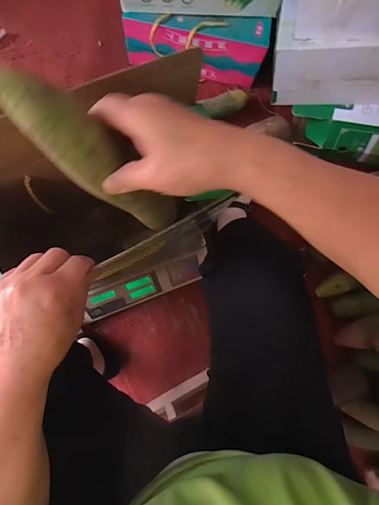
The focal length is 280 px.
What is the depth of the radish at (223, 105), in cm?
72.5
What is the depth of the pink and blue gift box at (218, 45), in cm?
68.5
